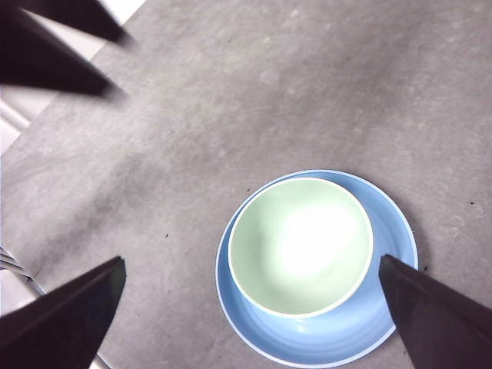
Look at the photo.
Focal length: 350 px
| gripper aim correction toward the blue plate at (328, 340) (m; positive means right and up) | [+0.07, -0.18] |
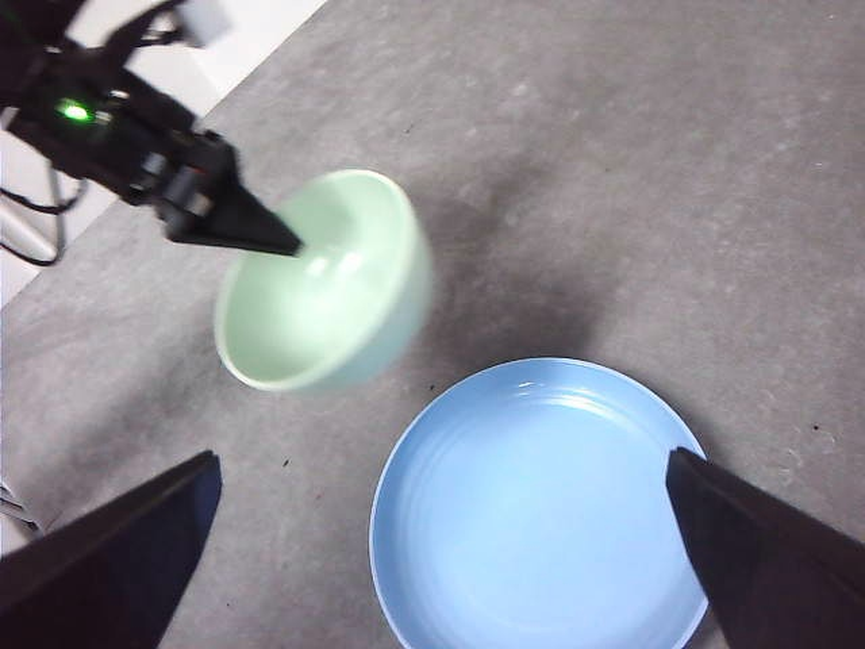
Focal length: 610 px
| gripper aim correction toward the blue plate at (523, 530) (m; positive means right and up) | [+0.05, -0.17] |
